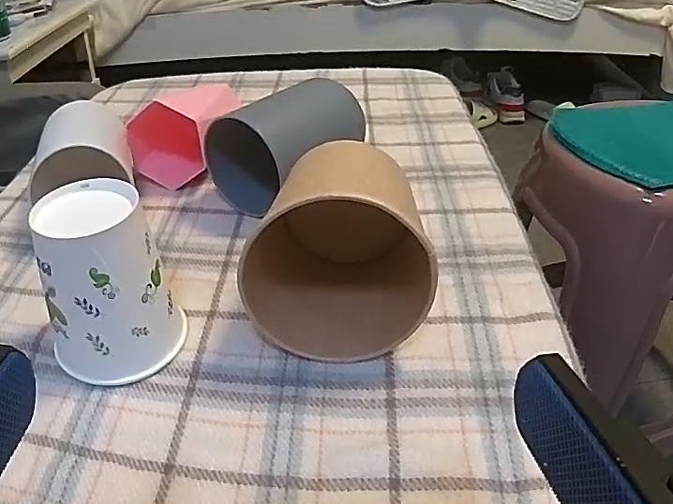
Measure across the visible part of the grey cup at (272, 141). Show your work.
Actual size ~ 11.5 cm
Opposite edges: (215, 186), (344, 87)
Size in the image = sqrt((344 - 215)**2 + (186 - 87)**2) = 163 px
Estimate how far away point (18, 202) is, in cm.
42.8
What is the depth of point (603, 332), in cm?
51.8
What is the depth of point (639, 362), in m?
0.51
